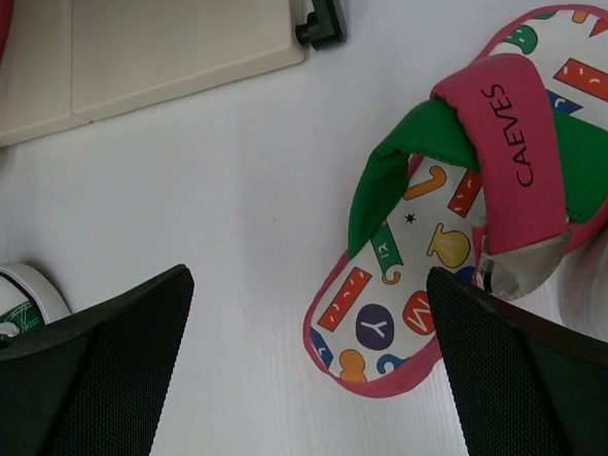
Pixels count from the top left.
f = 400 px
Straight-line distance, point column 403, row 12 to point column 213, row 95? I need it in cm. Digits only.

16.3

What depth would a depth sensor at the camera report for point column 283, row 71? I need it in cm. Digits only.

31.1

Between point column 213, row 95 and point column 403, row 12, which is further from where the shot was taken?

point column 213, row 95

What's the depth to point column 312, row 144? I need it in cm. Digits only.

29.7

Determine the distance from point column 312, row 144 to point column 283, row 71. I need it in cm. Digits only.

6.5

